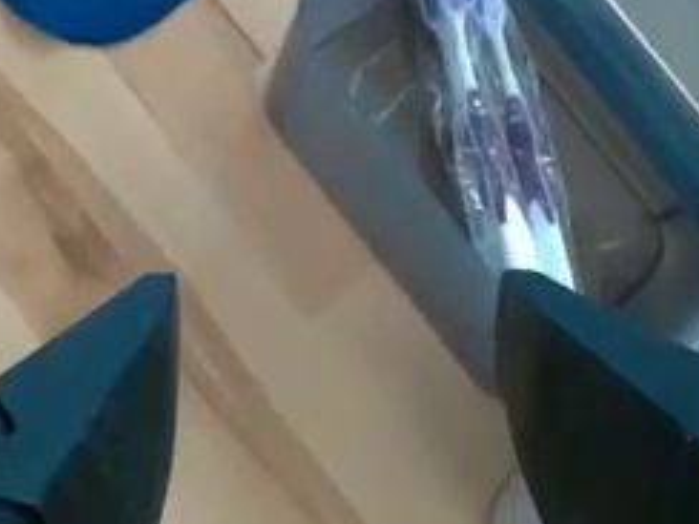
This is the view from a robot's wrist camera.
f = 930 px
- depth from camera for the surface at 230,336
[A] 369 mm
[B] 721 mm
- A
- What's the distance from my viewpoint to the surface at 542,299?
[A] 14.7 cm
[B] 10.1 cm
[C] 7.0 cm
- B
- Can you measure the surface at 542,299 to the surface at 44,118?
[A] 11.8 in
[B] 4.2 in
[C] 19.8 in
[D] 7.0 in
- A
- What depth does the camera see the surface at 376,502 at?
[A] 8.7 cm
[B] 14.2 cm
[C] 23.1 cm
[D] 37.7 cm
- D
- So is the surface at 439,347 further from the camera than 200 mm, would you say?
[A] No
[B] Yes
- B
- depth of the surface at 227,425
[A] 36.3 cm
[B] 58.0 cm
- A
